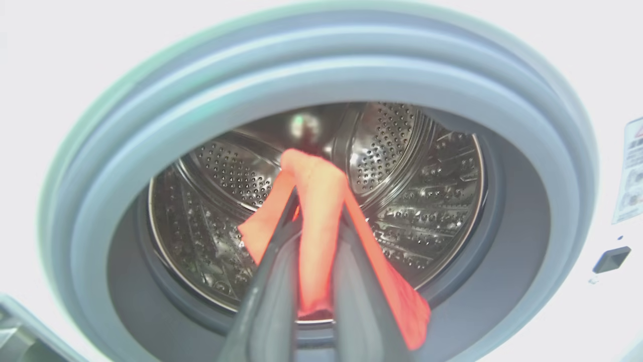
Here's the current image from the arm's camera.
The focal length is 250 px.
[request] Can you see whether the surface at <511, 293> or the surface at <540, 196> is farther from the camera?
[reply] The surface at <511, 293>
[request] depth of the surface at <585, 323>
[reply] 209 mm
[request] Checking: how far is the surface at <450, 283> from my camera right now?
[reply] 274 mm
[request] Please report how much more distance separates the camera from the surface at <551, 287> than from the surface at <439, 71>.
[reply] 82 mm
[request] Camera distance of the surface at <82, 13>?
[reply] 84 mm
